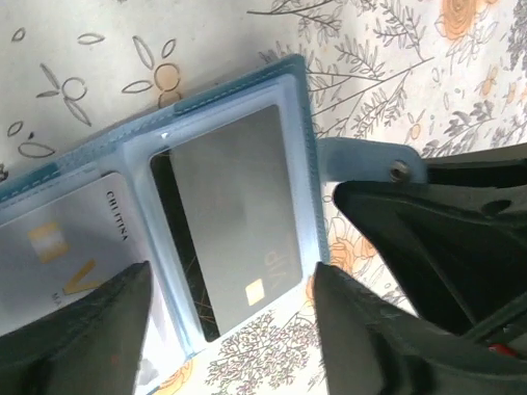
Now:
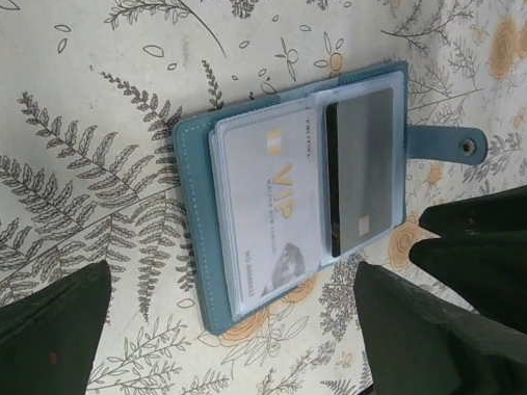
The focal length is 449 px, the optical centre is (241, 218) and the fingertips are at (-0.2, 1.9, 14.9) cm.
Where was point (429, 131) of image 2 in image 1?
[347, 148]
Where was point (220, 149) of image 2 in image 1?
out of view
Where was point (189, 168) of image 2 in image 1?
out of view
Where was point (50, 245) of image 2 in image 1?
out of view
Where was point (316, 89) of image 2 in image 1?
[130, 135]
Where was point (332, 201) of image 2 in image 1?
[190, 278]
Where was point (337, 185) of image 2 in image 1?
[194, 257]
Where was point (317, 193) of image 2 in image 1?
[158, 278]
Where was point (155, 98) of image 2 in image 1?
out of view
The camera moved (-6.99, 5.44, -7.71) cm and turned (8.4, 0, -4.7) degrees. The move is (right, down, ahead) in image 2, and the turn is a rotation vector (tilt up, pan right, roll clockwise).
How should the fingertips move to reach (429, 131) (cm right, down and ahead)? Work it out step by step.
Same point in image 1: (347, 148)
Lens distortion: small
Corrected for the turn = (347, 148) rotated by (-8.4, 0, 4.7) degrees = (349, 223)
Parallax in y = 223 - 131 = 92 px
Pixels from centre = 223 - 218 = 5 px
Depth = (focal length * move down - pixels from centre * move ahead) / parallax = (449 * 5.44 - 5 * (-7.71)) / 92 = (2442.56 - (-38.55)) / 92 = 2481.11 / 92 = 27.0 cm
Right of the camera = (x - centre x) * depth / focal length = (429 - 241) * 27.0 / 449 = 11.3 cm
Down from the camera = (y - centre y) * depth / focal length = (131 - 218) * 27.0 / 449 = -5.2 cm
From the fingertips = (right, down, depth) - fingertips = (11.3, -5.2, 27.0) - (-0.2, 1.9, 14.9) = (11.5, -7.1, 12.1) cm
Between the fingers? no
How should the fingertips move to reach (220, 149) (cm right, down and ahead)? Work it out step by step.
Same point in image 1: out of view, so can't triangulate
Estimated depth ~ 18.3 cm
Right of the camera = (x - centre x) * depth / focal length = (220 - 241) * 18.3 / 449 = -0.9 cm
Down from the camera = (y - centre y) * depth / focal length = (149 - 218) * 18.3 / 449 = -2.8 cm
From the fingertips = (right, down, depth) - fingertips = (-0.9, -2.8, 18.3) - (-0.2, 1.9, 14.9) = (-0.7, -4.7, 3.4) cm
Between the fingers? no
